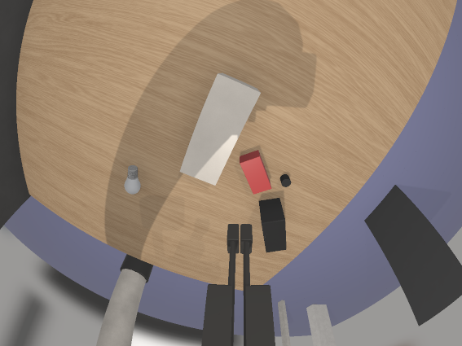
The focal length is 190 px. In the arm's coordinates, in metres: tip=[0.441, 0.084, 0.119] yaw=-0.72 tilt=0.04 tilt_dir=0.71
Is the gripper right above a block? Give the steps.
Block: pixel (255, 172)
Where the gripper would land: (240, 151)
Offset right in the picture ≈ 0.020 m
Offset up in the picture ≈ -0.021 m
Picture right, in the arm's axes = (cos(yaw), sin(yaw)) = (cos(-0.72), sin(-0.72)) = (0.752, -0.659)
Picture up, in the arm's axes = (-sin(yaw), cos(yaw)) = (0.659, 0.752)
Move = offset right × picture right + offset up × picture up = 0.020 × (0.752, -0.659) + (-0.021) × (0.659, 0.752) = (0.001, -0.029) m
Target = tip + move = (0.441, 0.084) + (0.001, -0.029) = (0.442, 0.055) m
Length of the move = √(0.001² + (-0.029)²) = 0.029 m
Lined up (within 0.02 m)? 0.029 ≥ 0.02, so no
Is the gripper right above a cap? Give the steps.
Cap: pixel (285, 180)
Where the gripper would land: (240, 151)
Offset right in the picture ≈ 0.066 m
Offset up in the picture ≈ -0.039 m
Picture right, in the arm's axes = (cos(yaw), sin(yaw)) = (cos(-0.72), sin(-0.72)) = (0.752, -0.659)
Picture up, in the arm's axes = (-sin(yaw), cos(yaw)) = (0.659, 0.752)
Move = offset right × picture right + offset up × picture up = 0.066 × (0.752, -0.659) + (-0.039) × (0.659, 0.752) = (0.024, -0.073) m
Target = tip + move = (0.441, 0.084) + (0.024, -0.073) = (0.465, 0.011) m
Length of the move = √(0.024² + (-0.073)²) = 0.077 m
Lined up (within 0.02 m)? 0.077 ≥ 0.02, so no
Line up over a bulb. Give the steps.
Bulb: pixel (132, 181)
Where the gripper would land: (240, 151)
Offset right in the picture ≈ -0.171 m
Offset up in the picture ≈ -0.041 m
Picture right, in the arm's axes = (cos(yaw), sin(yaw)) = (cos(-0.72), sin(-0.72)) = (0.752, -0.659)
Picture up, in the arm's axes = (-sin(yaw), cos(yaw)) = (0.659, 0.752)
Move = offset right × picture right + offset up × picture up = -0.171 × (0.752, -0.659) + (-0.041) × (0.659, 0.752) = (-0.156, 0.082) m
Target = tip + move = (0.441, 0.084) + (-0.156, 0.082) = (0.285, 0.166) m
Length of the move = √((-0.156)² + 0.082²) = 0.176 m
Lined up before the move (within 0.02 m)? 0.176 ≥ 0.02, so no
